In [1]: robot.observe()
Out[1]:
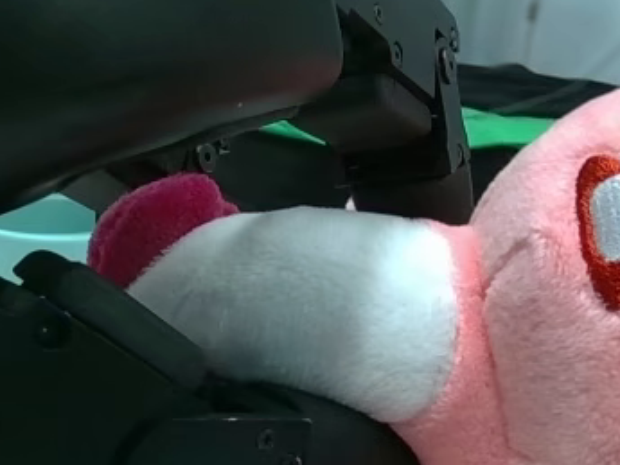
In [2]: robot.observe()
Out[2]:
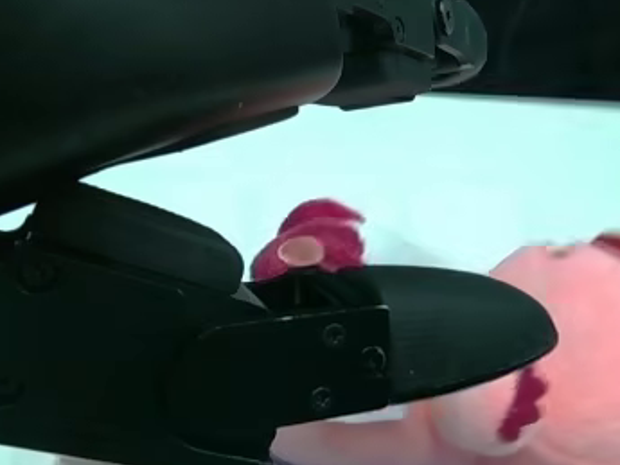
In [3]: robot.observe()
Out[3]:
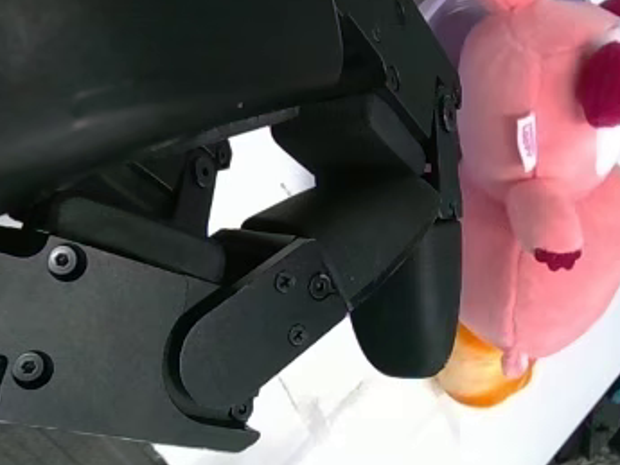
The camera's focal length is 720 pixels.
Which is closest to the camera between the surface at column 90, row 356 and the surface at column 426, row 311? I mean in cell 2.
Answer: The surface at column 90, row 356
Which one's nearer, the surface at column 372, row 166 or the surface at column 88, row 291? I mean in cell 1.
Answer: The surface at column 88, row 291
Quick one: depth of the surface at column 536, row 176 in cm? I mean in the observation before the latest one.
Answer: Around 50.3 cm
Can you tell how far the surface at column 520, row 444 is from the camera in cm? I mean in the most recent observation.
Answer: Around 66.1 cm
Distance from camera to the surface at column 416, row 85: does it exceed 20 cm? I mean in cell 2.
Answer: No
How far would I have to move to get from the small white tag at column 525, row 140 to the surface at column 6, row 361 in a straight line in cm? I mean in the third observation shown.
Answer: Around 24.8 cm
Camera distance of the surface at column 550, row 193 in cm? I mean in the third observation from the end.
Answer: Around 9.9 cm
